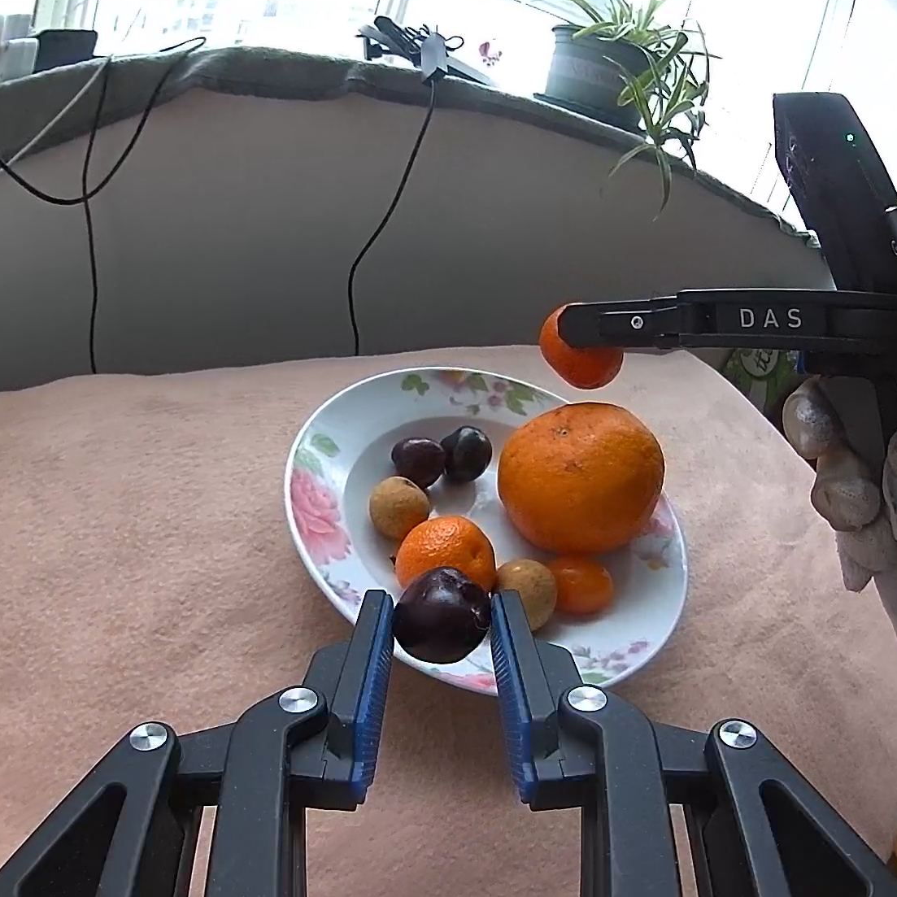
Which side edge of the image, right or left, would the potted plant reach first if pushed sideways along the shortest route out? right
If this photo were flipped vertically, which side would the potted plant be on, left or right? right
If the picture loses rows of pixels from its top, does the orange near (581, 476) outlast the potted plant? yes
To focus on the orange near (581, 476) instead of the potted plant, should a photographer set the lens nearer or farther? nearer
Would the potted plant have a bigger row number than the orange near (581, 476) in an image array where row 0 is the top? no
Which direction should the orange near (581, 476) be pushed, toward the camera or away from the camera, so it ends up the same distance from the lens as the potted plant? away from the camera
